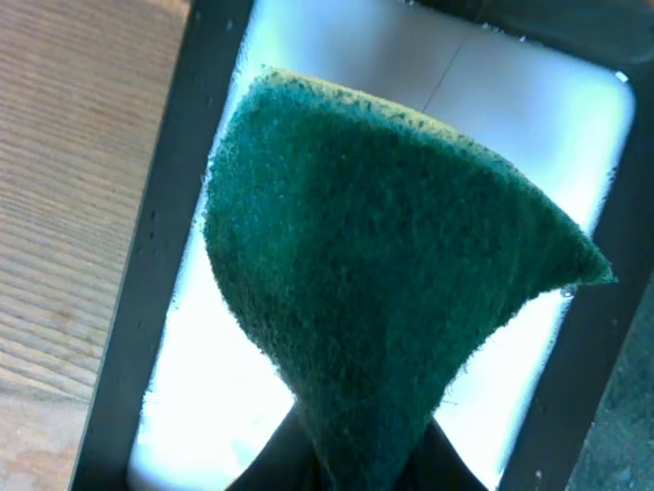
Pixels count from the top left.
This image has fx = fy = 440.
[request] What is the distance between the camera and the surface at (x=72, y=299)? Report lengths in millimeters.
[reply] 213 millimeters
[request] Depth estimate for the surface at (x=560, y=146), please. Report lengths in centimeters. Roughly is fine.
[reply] 19 centimeters
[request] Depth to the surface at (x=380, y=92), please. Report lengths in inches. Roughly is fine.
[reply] 7 inches
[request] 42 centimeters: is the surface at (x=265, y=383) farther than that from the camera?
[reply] No
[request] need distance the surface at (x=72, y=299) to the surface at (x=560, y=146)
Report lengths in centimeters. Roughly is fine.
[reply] 23 centimeters
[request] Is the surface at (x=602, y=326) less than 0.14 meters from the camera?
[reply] No
